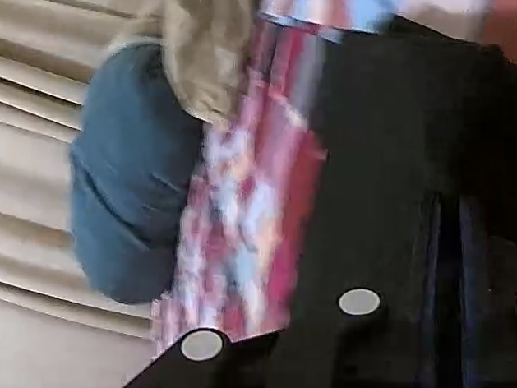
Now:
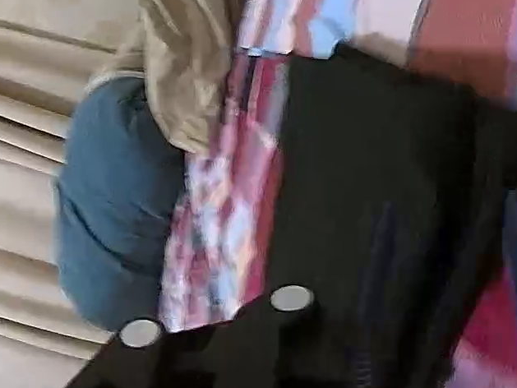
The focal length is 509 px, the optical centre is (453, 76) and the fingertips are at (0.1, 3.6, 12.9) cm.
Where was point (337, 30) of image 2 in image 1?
out of view
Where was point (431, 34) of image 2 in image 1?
[503, 10]
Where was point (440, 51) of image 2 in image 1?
[516, 30]
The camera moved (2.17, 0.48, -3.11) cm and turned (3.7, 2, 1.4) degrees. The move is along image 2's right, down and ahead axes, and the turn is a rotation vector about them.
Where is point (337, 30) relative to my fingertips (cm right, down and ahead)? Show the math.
In image 1: out of view, so can't triangulate
Depth ≈ 28.9 cm
Right of the camera = (x − centre x) × depth ÷ focal length = (337 − 453) × 28.9 ÷ 509 = -6.6 cm
Down from the camera = (y − centre y) × depth ÷ focal length = (30 − 76) × 28.9 ÷ 509 = -2.6 cm
Offset = (right, down, depth) − fingertips = (-6.6, -2.6, 28.9) − (0.1, 3.6, 12.9) = (-6.7, -6.2, 16.0) cm
Would closing now pinch that exact spot? no
